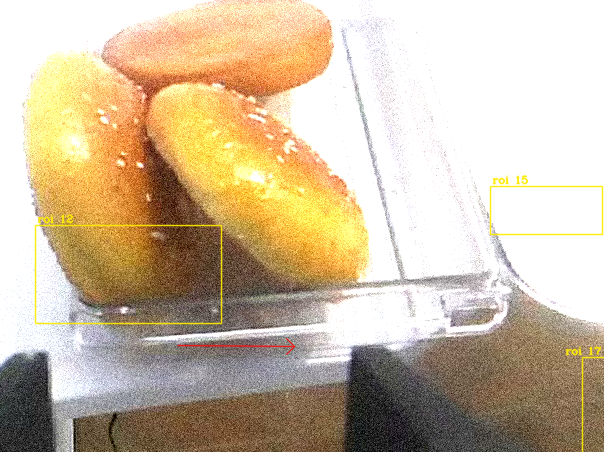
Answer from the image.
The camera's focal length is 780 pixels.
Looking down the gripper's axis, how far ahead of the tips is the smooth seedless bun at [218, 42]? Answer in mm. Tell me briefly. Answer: Still 215 mm.
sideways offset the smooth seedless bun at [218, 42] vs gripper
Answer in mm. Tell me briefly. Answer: That's 13 mm to the right.
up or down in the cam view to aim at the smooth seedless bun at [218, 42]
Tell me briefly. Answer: Up, in its own frame.
